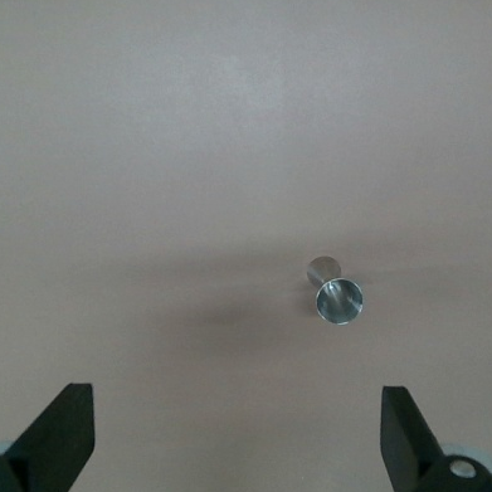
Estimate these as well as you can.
<question>Ignoring left-right and up-down, how far ahead of the fingers along the approach axis is the jigger at (337, 293)?</question>
<answer>About 333 mm</answer>
<question>Before grasping the jigger at (337, 293), should you move the gripper right? Write 1 for yes and 0 for no.</question>
<answer>1</answer>
